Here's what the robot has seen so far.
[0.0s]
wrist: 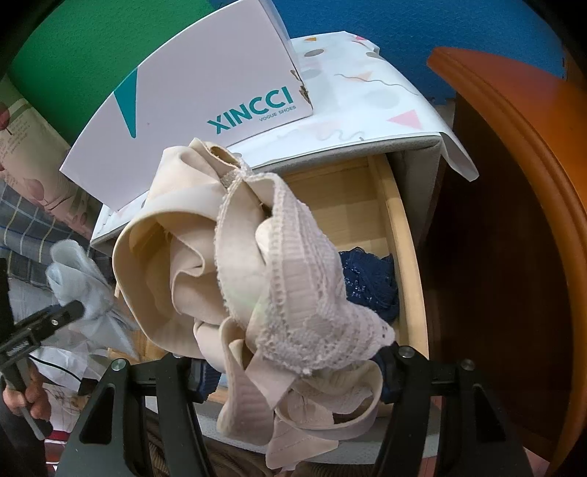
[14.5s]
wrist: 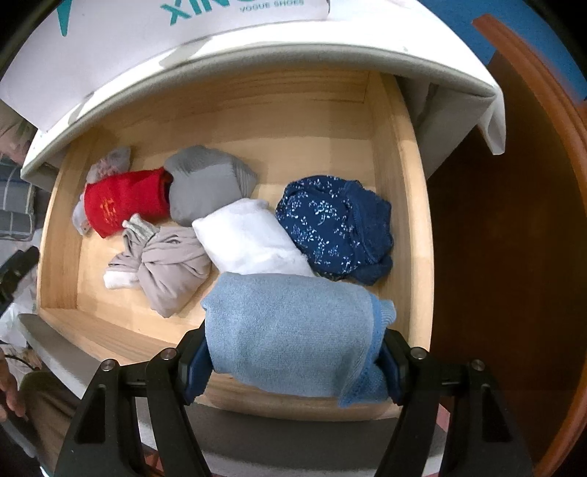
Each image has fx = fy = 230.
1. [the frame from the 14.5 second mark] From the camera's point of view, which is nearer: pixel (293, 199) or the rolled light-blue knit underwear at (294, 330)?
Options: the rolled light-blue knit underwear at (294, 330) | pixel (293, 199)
the rolled light-blue knit underwear at (294, 330)
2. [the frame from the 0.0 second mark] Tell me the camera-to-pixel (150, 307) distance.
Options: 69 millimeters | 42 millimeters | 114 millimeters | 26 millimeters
69 millimeters
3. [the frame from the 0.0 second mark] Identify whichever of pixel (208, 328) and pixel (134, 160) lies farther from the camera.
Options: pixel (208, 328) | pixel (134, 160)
pixel (134, 160)
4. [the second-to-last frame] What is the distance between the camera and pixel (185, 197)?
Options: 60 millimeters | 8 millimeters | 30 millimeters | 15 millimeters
60 millimeters
